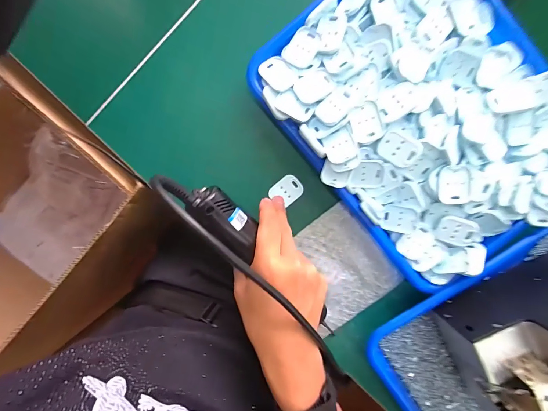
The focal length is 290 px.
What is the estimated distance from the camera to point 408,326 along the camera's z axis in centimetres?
34.7

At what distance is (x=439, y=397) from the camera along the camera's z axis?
35.7cm

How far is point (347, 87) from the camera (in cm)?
28.9

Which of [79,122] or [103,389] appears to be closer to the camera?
[103,389]

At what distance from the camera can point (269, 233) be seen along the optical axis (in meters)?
0.269

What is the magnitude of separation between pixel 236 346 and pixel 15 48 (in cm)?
41.8

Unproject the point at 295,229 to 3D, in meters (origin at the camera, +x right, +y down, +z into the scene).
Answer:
(0.026, 0.029, 0.343)

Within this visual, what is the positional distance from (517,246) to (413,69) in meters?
0.229

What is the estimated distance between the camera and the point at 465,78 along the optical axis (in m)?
0.298

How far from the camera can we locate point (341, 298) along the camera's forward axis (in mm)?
353

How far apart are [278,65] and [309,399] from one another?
1.061 ft

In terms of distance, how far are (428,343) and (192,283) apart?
0.992ft

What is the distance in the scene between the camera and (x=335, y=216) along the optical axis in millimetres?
339

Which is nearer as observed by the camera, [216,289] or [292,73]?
[292,73]

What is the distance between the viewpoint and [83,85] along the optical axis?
41.6 cm

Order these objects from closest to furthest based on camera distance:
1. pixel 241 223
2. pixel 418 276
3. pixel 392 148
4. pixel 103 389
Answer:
pixel 103 389 < pixel 241 223 < pixel 392 148 < pixel 418 276

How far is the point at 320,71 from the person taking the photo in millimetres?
294

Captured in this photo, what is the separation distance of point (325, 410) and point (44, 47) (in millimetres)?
516

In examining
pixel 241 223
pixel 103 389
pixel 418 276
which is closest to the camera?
pixel 103 389

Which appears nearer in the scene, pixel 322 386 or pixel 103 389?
pixel 103 389

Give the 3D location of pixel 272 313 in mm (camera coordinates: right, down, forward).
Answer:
(-1, 95, 249)

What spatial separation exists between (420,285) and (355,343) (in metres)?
0.110

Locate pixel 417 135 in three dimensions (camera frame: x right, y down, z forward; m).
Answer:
(0.145, -0.071, 0.289)
